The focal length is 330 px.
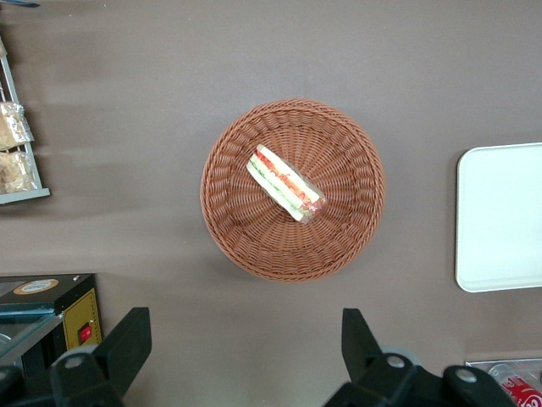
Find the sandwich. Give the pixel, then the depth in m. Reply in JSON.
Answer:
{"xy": [286, 181], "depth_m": 0.475}

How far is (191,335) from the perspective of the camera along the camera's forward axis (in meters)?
0.62

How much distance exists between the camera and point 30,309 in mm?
473

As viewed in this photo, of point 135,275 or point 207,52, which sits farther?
point 135,275

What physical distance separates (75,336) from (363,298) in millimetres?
495

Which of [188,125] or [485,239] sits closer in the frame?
[188,125]

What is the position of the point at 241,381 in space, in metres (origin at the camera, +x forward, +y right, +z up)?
(0.639, -0.062, -0.338)

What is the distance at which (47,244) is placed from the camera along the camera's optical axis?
1.927 feet

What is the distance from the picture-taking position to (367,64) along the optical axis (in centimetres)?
54.4

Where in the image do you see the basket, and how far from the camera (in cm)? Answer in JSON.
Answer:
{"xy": [339, 247], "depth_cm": 56.2}

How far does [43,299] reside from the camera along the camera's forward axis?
48.3 centimetres

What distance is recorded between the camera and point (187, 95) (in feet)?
1.80

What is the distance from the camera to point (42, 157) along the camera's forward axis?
1.842 ft

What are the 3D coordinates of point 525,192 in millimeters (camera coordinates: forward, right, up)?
(582, 450, 28)

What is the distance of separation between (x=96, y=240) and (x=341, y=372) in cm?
52.6

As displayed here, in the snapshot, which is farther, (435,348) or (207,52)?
(435,348)

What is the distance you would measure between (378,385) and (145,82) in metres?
0.57

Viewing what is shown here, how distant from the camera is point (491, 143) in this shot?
1.868 ft

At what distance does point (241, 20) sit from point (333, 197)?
1.073 feet
